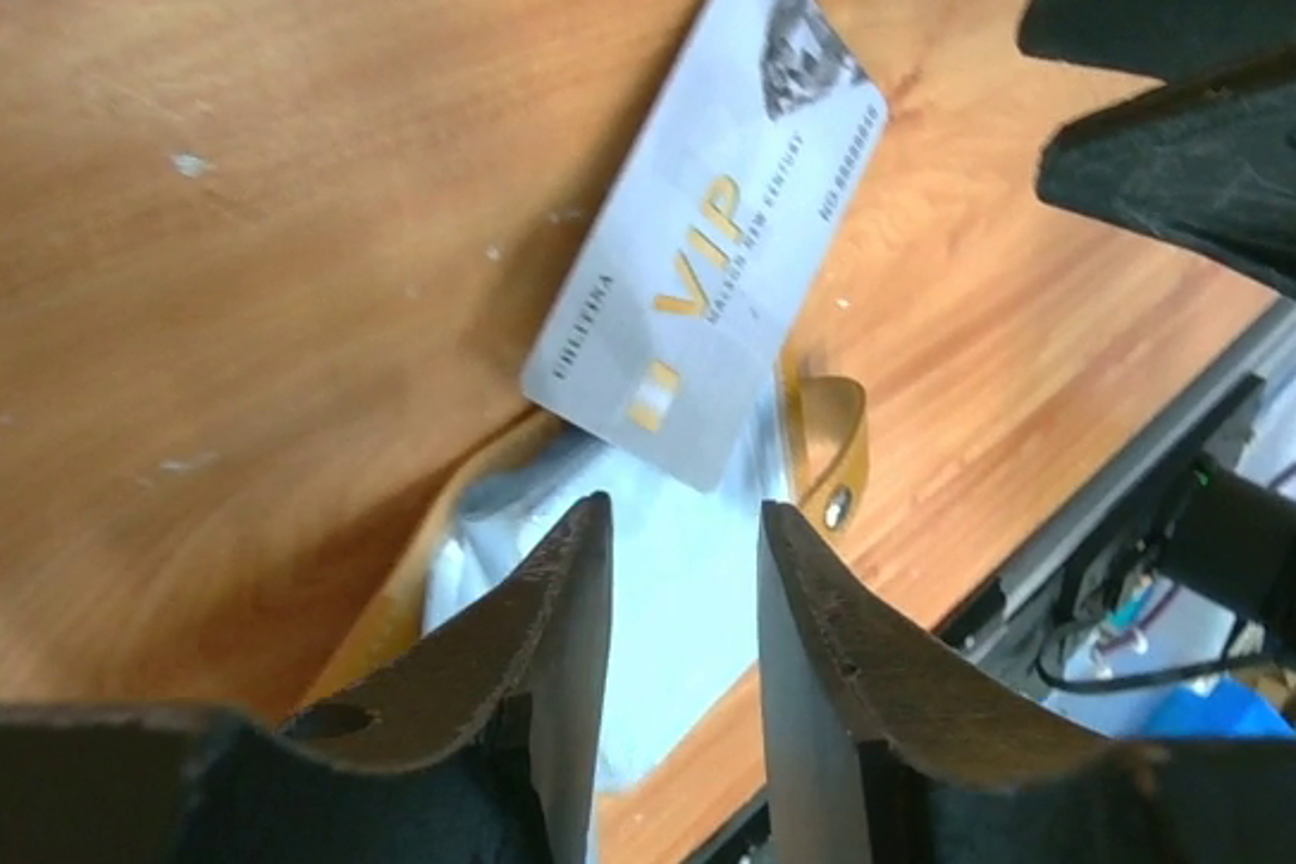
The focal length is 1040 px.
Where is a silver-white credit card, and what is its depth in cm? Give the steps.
Position in the image: (671, 318)
Edge pixels: (615, 444), (827, 24)
Size in pixels = √((827 − 615)² + (444 − 24)²) = 470 px
Actual size ≈ 8.5 cm
Depth = focal length × actual size / size in pixels = 1040 × 8.5 / 470 = 18.8 cm
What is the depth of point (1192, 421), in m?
0.500
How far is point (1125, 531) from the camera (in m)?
0.473
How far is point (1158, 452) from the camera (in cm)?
47.5
